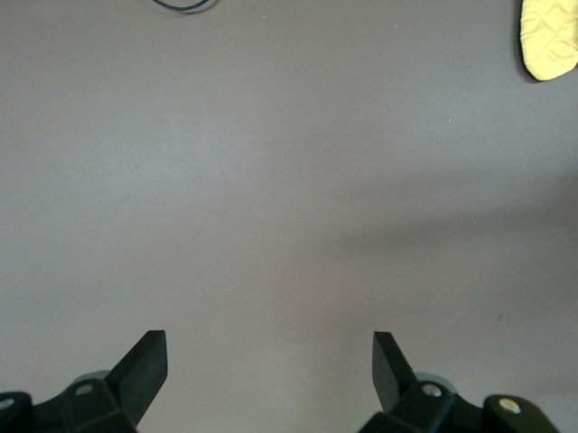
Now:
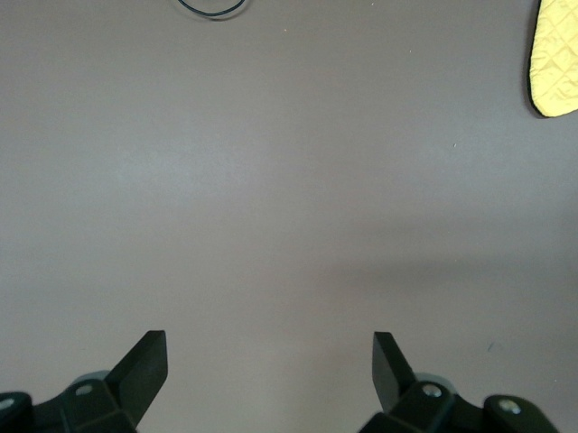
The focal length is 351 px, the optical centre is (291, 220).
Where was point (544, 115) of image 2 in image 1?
[538, 80]
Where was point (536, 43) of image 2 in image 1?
[525, 4]
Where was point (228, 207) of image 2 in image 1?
[226, 206]
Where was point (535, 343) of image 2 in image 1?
[543, 309]
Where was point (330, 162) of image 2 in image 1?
[324, 150]
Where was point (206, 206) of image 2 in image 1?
[203, 207]
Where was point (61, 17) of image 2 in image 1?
[27, 26]
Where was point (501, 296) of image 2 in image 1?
[507, 266]
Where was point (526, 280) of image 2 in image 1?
[530, 248]
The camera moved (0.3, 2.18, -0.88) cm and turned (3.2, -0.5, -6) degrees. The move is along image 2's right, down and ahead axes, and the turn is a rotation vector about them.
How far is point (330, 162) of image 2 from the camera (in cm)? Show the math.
Same point in image 1: (324, 150)
Lens distortion: small
With the camera's turn undone = (324, 150) rotated by (-3.2, 0.5, 6) degrees = (333, 174)
Disparity in y = 174 − 162 = 12 px
Pixels from centre = 174 − 220 = -46 px
Depth = (focal length × move down − pixels from centre × move ahead) / disparity = (351 × 2.18 − (-46) × (-0.88)) / 12 = (765.18 − 40.48) / 12 = 724.7 / 12 = 60.4 cm
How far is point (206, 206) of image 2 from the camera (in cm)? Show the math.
Same point in image 1: (203, 207)
Lens distortion: small
With the camera's turn undone = (203, 207) rotated by (-3.2, 0.5, 6) degrees = (207, 218)
Disparity in y = 218 − 206 = 12 px
Pixels from centre = 218 − 220 = -2 px
Depth = (focal length × move down − pixels from centre × move ahead) / disparity = (351 × 2.18 − (-2) × (-0.88)) / 12 = (765.18 − 1.76) / 12 = 763.42 / 12 = 63.6 cm
